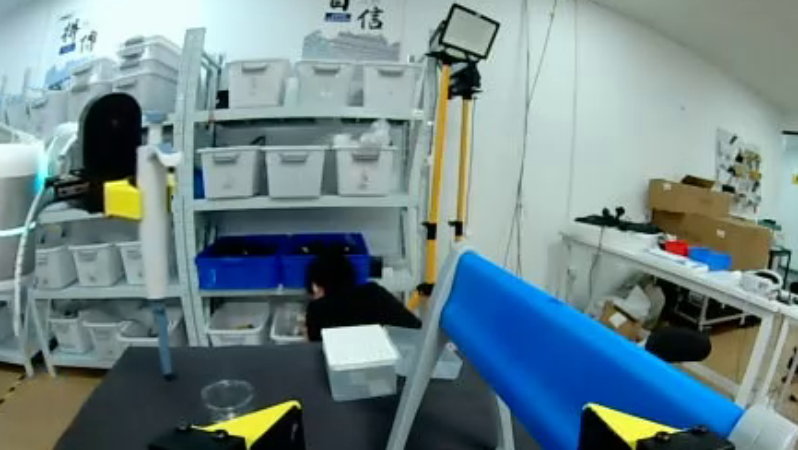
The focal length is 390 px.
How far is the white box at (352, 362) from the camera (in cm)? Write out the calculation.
Real size ≈ 10.6 cm
Opposite edges: (327, 366), (398, 356)
Apparent size = sqrt((398 - 327)^2 + (366 - 356)^2) = 72 px
Distance from the camera = focal length * real size / apparent size = 390 * 10.6 / 72 = 57.4 cm
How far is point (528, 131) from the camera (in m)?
2.529
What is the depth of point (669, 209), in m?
2.759
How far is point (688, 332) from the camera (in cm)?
127.7
